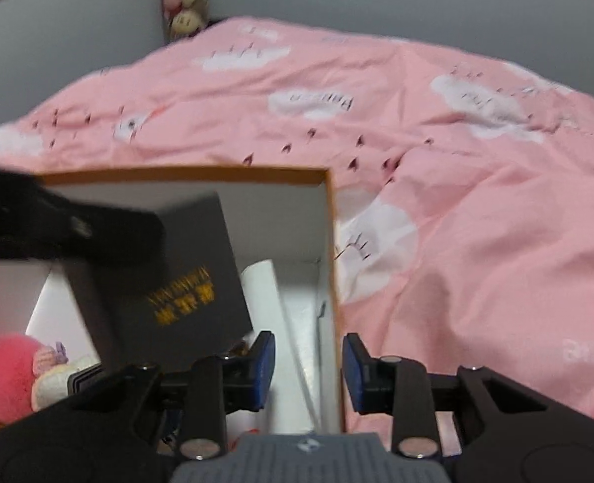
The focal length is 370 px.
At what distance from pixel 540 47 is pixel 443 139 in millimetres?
1618

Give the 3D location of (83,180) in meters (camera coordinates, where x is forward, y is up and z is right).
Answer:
(0.282, 0.054, -0.185)

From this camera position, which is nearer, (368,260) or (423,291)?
(423,291)

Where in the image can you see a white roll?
(267, 296)

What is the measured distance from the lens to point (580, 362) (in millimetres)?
187

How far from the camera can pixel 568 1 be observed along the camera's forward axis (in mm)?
1204

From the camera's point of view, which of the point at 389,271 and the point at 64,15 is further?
the point at 64,15

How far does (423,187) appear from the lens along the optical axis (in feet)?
1.214

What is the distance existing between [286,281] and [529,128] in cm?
61.6

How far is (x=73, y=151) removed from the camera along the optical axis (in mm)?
476

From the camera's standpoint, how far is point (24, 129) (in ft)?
1.747

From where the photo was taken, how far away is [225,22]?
110.6 cm

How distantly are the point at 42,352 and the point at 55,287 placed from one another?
0.423 feet

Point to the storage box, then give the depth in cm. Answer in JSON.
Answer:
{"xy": [187, 172], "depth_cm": 28.1}

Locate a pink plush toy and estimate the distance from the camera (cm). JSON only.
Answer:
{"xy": [3, 376], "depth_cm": 19.7}

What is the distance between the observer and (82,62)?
145.0 cm

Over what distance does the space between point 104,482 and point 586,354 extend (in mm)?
271

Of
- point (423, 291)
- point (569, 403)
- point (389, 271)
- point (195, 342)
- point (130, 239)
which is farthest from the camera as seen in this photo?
point (389, 271)

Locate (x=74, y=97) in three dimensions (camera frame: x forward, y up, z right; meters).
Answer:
(0.646, 0.308, -0.475)

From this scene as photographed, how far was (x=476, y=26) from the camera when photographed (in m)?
1.521
